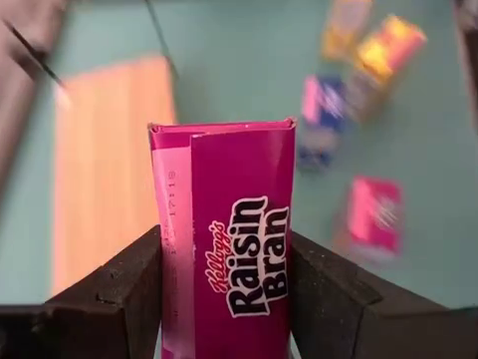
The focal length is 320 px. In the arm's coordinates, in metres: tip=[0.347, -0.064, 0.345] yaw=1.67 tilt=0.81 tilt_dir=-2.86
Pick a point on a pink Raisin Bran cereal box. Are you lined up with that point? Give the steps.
Pink Raisin Bran cereal box: pixel (222, 164)
Going straight down, the gripper lands at: (221, 239)
Offset right in the image ≈ 0.006 m
Offset up in the image ≈ 0.006 m
Image right, in the arm's axes = (cos(yaw), sin(yaw)) = (cos(1.67), sin(1.67)) = (-0.099, 0.995)
Image up, in the arm's axes = (-sin(yaw), cos(yaw)) = (-0.995, -0.099)
Move = offset right × image right + offset up × image up = 0.006 × (-0.099, 0.995) + 0.006 × (-0.995, -0.099) = (-0.007, 0.005) m
Goal = tip + move = (0.347, -0.064) + (-0.007, 0.005) = (0.340, -0.059) m
Distance to move = √((-0.007)² + 0.005²) = 0.009 m
Lined up (within 0.02 m)? 0.009 < 0.02, so yes
